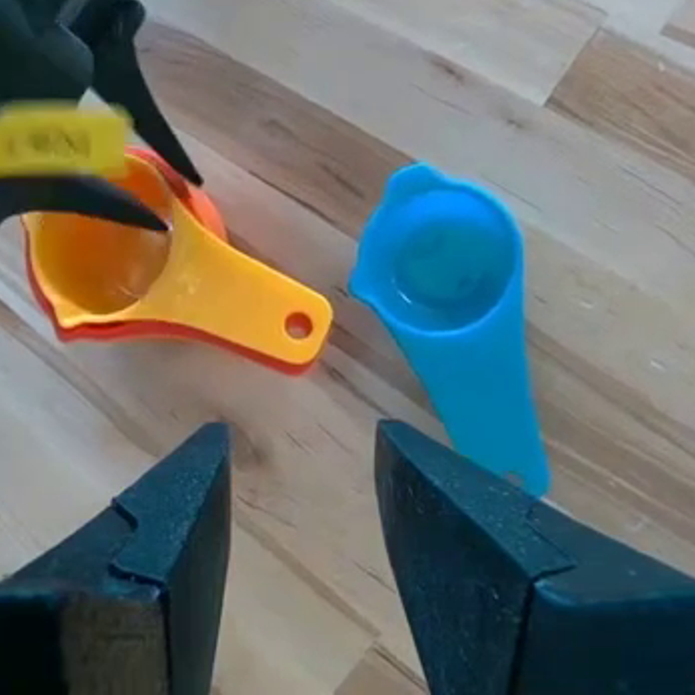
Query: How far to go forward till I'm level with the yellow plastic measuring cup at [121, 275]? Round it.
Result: roughly 0.18 m
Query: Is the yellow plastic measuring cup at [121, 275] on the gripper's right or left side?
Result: left
